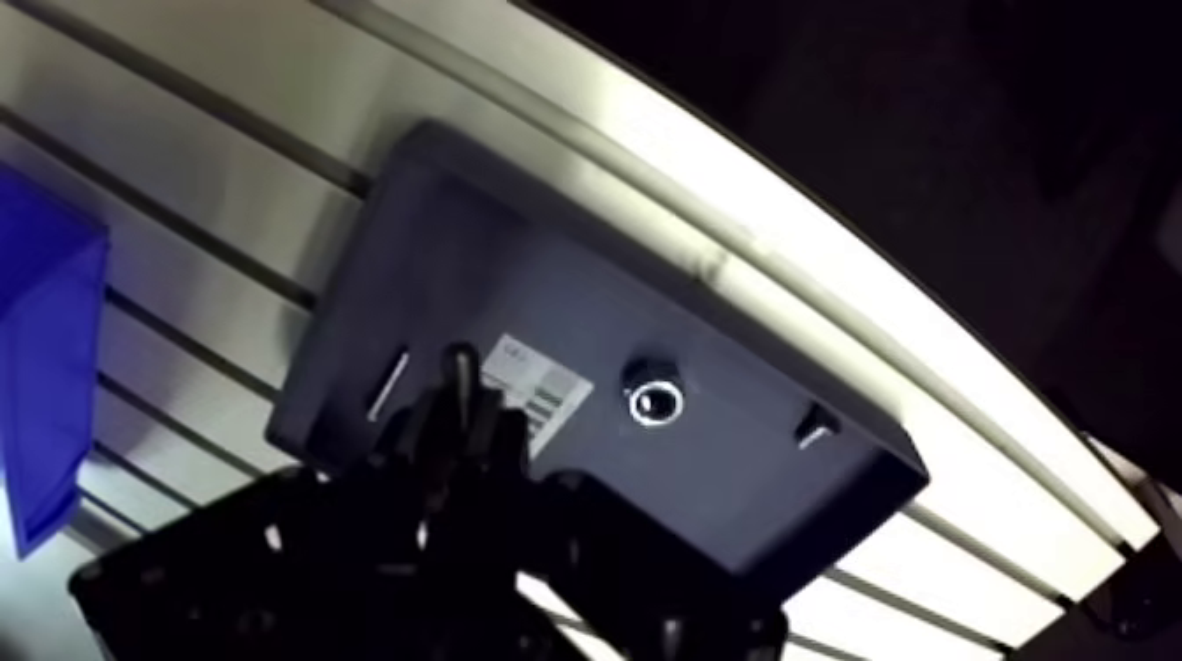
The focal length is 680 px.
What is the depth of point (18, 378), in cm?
17.8
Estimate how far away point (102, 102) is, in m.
0.187
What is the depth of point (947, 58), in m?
0.790
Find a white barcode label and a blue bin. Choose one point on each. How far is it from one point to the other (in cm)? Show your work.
White barcode label: at (544, 389), depth ~ 23.4 cm
Blue bin: at (51, 239), depth ~ 18.9 cm
Gap in the image plane ~ 19.0 cm
Depth gap = 23.4 - 18.9 = 4.5 cm
Total distance = sqrt(gap in the image plane**2 + depth gap**2) = sqrt(19.0**2 + 4.5**2) = 19.5 cm
